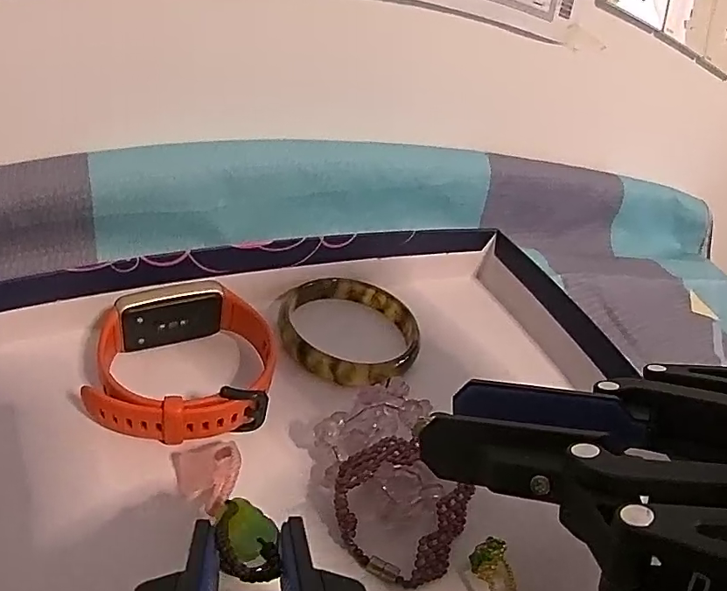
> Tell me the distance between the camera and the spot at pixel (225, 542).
110 millimetres
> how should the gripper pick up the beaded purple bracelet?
grip it gently and lift slowly so the strands don't snag or break.
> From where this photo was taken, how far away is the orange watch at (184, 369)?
195 millimetres
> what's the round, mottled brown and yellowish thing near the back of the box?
it looks like a bangle bracelet.
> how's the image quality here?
a bit soft and grainy, but bright enough
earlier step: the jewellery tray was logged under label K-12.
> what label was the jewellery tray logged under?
label K-12
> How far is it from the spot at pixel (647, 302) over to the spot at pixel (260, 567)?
334 millimetres
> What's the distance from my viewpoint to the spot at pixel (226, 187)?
278 millimetres
